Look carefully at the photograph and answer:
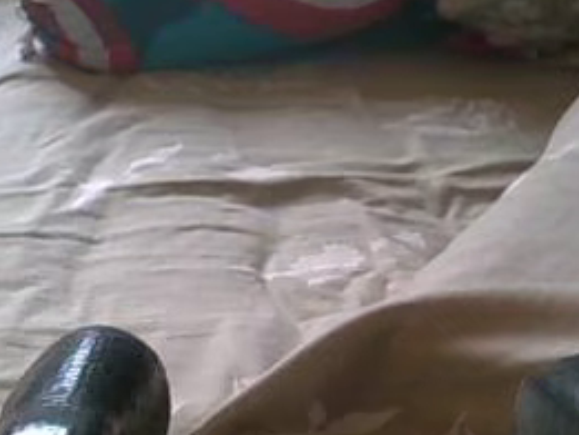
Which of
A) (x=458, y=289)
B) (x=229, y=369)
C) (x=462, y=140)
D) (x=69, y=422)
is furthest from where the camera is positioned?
(x=462, y=140)

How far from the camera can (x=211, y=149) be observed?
2.798ft

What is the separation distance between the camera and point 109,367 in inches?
3.52

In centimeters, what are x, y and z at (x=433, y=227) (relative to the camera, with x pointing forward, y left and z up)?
(74.5, -11.8, -1.0)

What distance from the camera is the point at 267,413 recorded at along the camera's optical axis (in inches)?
16.94

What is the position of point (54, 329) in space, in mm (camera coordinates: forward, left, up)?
(594, 158, -76)

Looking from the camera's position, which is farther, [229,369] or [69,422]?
[229,369]

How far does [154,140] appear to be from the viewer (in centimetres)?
86.3

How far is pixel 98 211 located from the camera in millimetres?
749

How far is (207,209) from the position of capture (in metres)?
0.76

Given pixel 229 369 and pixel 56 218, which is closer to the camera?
pixel 229 369

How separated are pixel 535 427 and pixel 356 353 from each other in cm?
32.6

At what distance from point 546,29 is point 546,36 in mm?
11

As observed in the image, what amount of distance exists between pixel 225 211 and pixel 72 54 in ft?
1.13

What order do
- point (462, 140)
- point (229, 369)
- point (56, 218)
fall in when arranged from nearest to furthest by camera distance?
point (229, 369), point (56, 218), point (462, 140)

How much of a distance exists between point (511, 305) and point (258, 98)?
0.58 m

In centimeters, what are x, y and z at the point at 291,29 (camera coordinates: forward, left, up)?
(101.0, -0.1, 20.0)

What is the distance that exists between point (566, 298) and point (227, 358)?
0.756 ft

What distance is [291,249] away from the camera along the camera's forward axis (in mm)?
711

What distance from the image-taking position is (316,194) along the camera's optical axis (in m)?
0.79

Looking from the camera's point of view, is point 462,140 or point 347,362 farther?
point 462,140

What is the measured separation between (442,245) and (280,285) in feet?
0.47

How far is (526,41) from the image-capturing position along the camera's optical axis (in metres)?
1.04
